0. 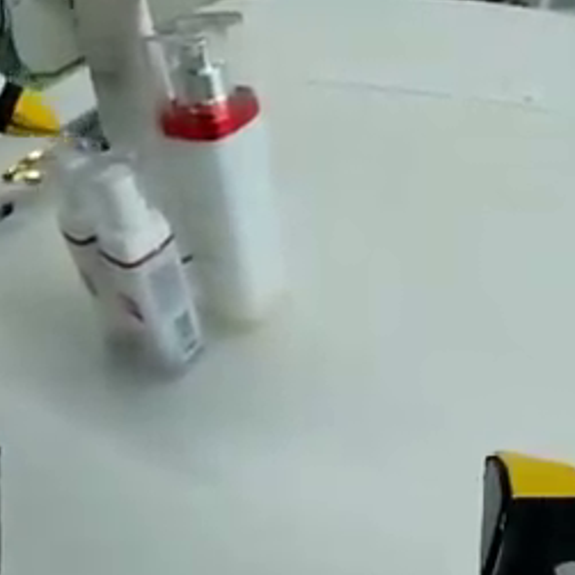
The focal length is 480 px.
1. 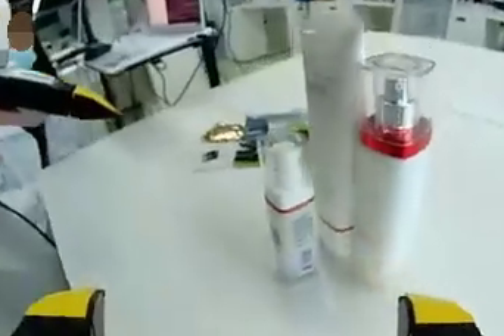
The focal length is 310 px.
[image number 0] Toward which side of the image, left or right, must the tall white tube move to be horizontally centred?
right
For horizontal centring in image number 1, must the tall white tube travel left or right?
left
